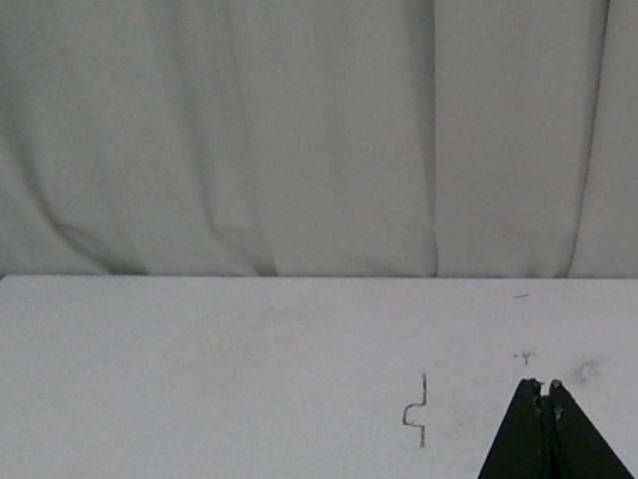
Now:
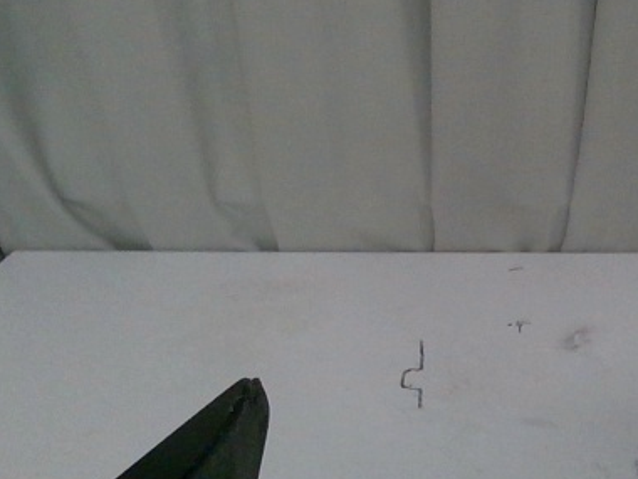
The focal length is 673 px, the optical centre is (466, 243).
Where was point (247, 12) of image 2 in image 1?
[245, 34]
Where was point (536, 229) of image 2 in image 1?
[542, 254]
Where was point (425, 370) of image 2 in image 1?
[428, 406]
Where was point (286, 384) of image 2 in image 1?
[283, 420]
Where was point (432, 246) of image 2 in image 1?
[435, 271]
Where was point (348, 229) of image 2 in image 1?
[349, 254]
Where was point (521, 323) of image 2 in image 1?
[527, 354]
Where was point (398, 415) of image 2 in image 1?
[400, 455]
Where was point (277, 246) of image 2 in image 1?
[276, 271]
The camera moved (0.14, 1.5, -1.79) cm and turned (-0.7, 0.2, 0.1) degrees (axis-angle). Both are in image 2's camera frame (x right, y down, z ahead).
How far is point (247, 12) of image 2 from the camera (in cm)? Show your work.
In image 1: (245, 34)
Lens distortion: small
Without the rotation = (245, 34) rotated by (0.7, -0.2, -0.1) degrees = (241, 25)
Parallax in y = 25 - 12 = 13 px
Pixels from centre = 25 - 243 = -218 px
Depth = (focal length · move down - pixels from centre · move ahead) / parallax = (673 · 1.5 - (-218) · (-1.79)) / 13 = (1009.5 - 390.22) / 13 = 619.28 / 13 = 47.6 cm
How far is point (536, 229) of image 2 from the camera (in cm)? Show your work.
In image 1: (542, 254)
Lens distortion: small
Without the rotation = (542, 254) rotated by (0.7, -0.2, -0.1) degrees = (540, 246)
Parallax in y = 246 - 229 = 17 px
Pixels from centre = 246 - 243 = 3 px
Depth = (focal length · move down - pixels from centre · move ahead) / parallax = (673 · 1.5 - 3 · (-1.79)) / 17 = (1009.5 - (-5.37)) / 17 = 1014.87 / 17 = 59.7 cm
